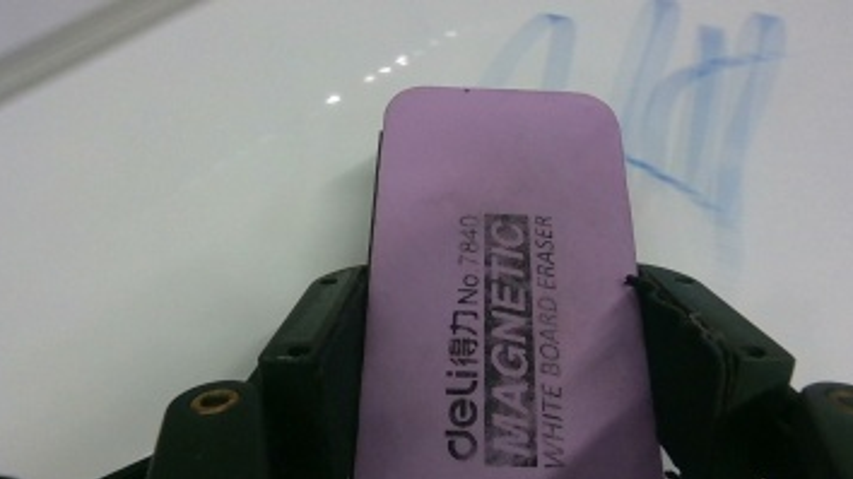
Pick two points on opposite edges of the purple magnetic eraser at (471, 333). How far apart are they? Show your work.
Real size: about 4.3 cm
Edge pixels: (367, 333), (639, 333)
Size in the image = 639 - 367 = 272 px
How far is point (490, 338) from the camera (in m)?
0.08
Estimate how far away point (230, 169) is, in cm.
14.0
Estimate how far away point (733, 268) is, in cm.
12.7
